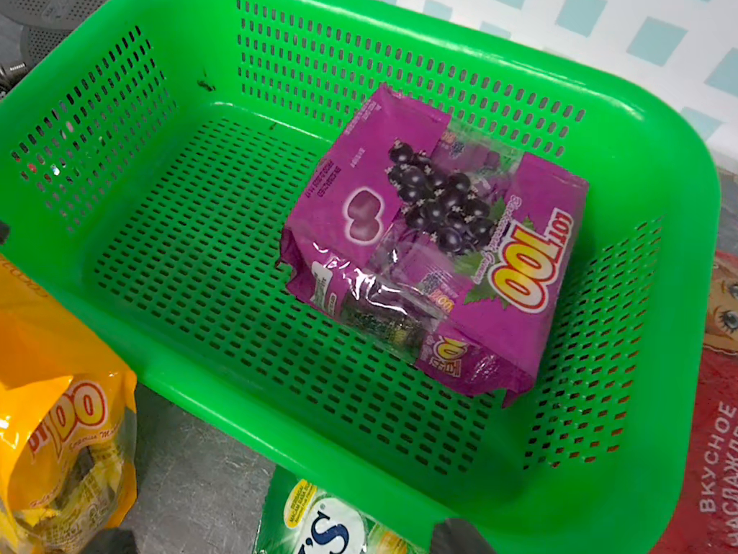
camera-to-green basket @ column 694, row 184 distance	28.6cm
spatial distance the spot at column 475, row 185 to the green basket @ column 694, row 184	10.6cm
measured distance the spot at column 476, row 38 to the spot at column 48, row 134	27.6cm
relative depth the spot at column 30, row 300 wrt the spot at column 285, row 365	-14.9cm
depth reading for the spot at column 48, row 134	27.6cm
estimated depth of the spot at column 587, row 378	27.4cm
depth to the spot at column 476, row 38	32.5cm
